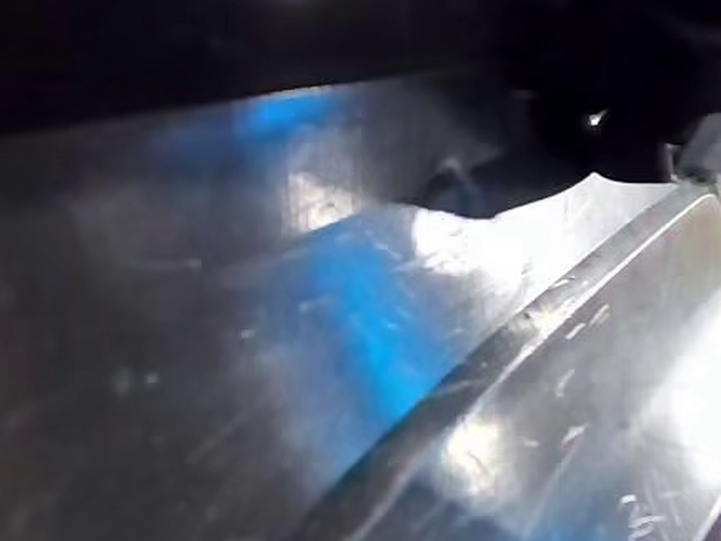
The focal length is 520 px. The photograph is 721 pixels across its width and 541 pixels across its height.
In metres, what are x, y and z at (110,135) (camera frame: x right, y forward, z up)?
(-0.030, 0.064, 0.016)

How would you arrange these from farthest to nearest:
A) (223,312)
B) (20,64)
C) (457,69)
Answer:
(457,69) → (223,312) → (20,64)

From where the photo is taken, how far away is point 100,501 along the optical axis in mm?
65

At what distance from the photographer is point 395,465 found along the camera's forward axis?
0.266 ft

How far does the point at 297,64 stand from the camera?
0.066 metres

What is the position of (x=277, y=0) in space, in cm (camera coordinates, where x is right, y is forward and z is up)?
(-0.9, 5.8, 3.0)

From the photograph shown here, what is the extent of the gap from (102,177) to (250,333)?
0.027m

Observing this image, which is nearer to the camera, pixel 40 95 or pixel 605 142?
pixel 40 95

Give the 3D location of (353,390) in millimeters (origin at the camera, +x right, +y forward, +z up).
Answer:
(-1, 82, -19)

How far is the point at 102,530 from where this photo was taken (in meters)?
0.065

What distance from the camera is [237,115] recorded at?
6.6 cm

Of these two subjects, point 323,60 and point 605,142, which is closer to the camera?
point 323,60

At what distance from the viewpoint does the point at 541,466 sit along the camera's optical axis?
0.307ft

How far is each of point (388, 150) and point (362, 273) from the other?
0.84 inches

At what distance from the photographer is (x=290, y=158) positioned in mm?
76

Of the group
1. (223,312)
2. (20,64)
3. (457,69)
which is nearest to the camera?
(20,64)

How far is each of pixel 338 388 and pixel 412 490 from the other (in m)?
0.019

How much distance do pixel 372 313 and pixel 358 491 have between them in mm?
27

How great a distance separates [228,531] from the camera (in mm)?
72

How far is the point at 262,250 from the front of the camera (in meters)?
0.075

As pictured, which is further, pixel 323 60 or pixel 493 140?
pixel 493 140

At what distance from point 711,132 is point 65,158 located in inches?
3.90

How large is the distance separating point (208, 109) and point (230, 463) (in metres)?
0.046
